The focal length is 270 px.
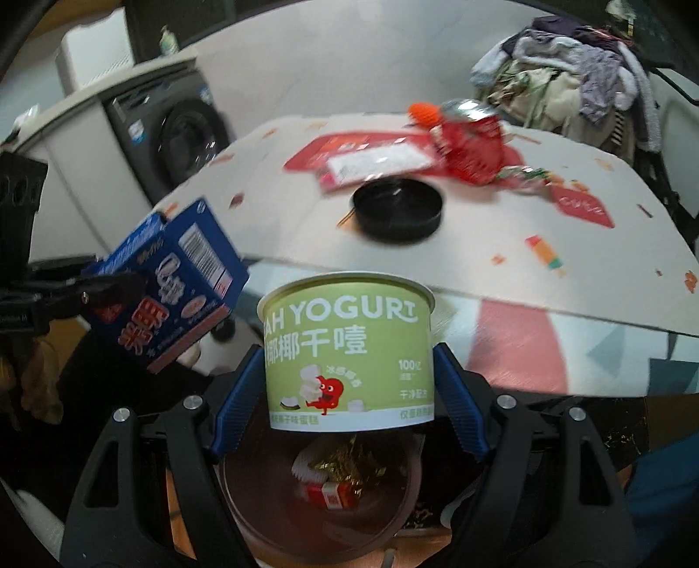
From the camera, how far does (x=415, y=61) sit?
0.856 m

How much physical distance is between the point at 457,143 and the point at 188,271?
0.295 m

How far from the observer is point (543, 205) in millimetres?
244

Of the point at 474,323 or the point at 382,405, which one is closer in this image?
the point at 382,405

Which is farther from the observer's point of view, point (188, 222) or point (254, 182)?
point (254, 182)

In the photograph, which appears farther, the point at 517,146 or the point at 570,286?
the point at 517,146

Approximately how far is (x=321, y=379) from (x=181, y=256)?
0.377ft

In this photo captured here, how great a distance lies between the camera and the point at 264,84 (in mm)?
989

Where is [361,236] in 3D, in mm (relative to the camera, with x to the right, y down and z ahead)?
(11, -41, 252)

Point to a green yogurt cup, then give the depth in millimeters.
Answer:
(350,354), 82 millimeters

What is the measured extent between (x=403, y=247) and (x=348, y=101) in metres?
1.138

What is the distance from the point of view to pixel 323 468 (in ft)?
1.341

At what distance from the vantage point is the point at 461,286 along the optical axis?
196mm

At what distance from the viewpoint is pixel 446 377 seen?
9.2 cm

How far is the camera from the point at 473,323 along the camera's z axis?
0.576 feet

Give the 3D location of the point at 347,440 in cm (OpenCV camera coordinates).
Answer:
(-0.4, 29.3, 42.9)

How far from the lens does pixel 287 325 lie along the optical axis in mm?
92

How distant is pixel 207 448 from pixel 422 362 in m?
0.076
